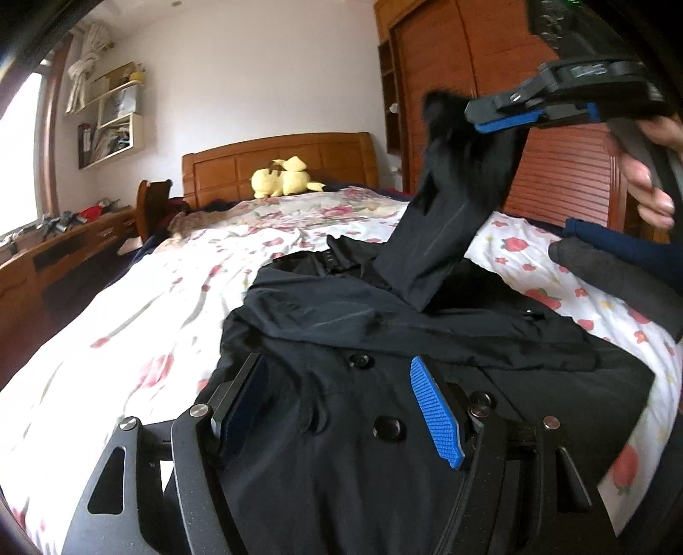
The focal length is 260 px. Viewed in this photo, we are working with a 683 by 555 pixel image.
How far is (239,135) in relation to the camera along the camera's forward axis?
62.31 inches

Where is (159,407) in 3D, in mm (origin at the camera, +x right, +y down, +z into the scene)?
(-166, 110, 184)

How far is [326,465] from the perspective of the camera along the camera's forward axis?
12.5 centimetres

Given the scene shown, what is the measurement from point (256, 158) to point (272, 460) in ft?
6.140

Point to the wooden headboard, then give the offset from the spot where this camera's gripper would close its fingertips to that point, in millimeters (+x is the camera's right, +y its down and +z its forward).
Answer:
[263,153], offset (-528, -959, 1490)

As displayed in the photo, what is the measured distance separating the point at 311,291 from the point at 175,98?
2079mm

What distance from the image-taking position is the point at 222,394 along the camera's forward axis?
0.266 ft

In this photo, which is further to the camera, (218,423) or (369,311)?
(369,311)

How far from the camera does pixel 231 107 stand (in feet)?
4.855

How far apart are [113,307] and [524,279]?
2.480 feet

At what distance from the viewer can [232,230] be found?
0.894 m

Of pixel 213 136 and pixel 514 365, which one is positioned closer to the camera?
pixel 514 365

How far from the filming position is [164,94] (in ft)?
4.155

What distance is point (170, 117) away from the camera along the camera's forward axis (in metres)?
1.372

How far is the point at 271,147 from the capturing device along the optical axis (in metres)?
1.622

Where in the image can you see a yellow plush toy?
[284,182]

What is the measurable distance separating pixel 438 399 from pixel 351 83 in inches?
86.15

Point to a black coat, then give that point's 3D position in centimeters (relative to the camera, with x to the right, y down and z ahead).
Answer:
(384,427), at (2.8, 8.9, 15.3)

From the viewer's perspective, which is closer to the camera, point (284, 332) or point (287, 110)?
point (284, 332)

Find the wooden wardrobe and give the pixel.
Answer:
(448, 77)

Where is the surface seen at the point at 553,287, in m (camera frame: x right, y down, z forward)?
(0.357, -0.002, 0.341)

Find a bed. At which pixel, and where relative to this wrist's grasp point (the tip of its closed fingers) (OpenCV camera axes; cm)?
(150,308), offset (-33.2, 0.0, 24.9)
